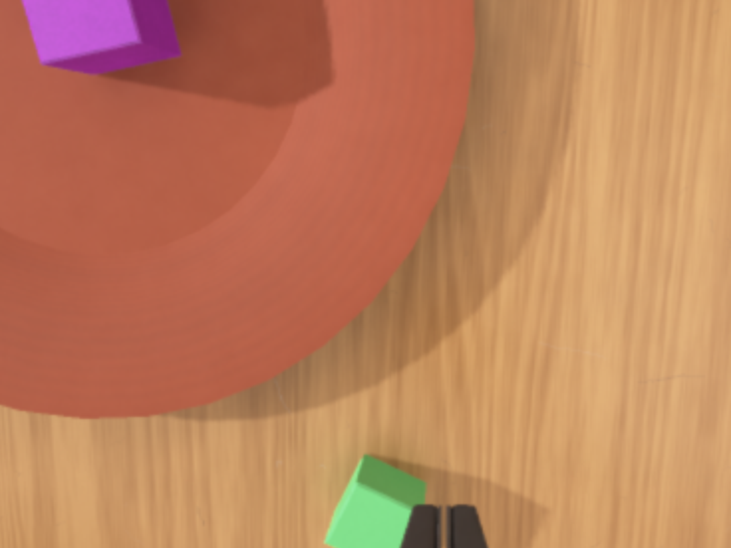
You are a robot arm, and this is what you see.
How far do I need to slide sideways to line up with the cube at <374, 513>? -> left 1.8 centimetres
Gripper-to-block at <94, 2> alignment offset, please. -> left 7.4 centimetres, up 11.1 centimetres
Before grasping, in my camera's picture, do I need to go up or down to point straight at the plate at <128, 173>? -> up
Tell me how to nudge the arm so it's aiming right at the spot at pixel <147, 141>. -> left 7.5 centimetres, up 8.3 centimetres
